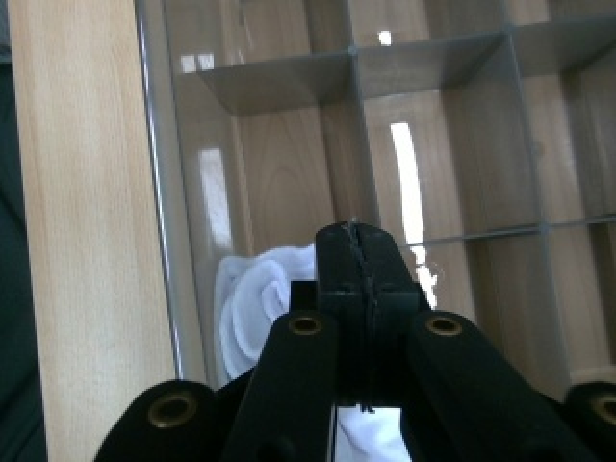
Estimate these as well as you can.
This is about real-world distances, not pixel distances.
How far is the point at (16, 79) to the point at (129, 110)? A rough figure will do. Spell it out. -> six centimetres
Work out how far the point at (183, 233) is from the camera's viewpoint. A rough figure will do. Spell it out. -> twelve centimetres
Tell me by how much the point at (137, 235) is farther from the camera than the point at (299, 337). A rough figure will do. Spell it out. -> thirteen centimetres
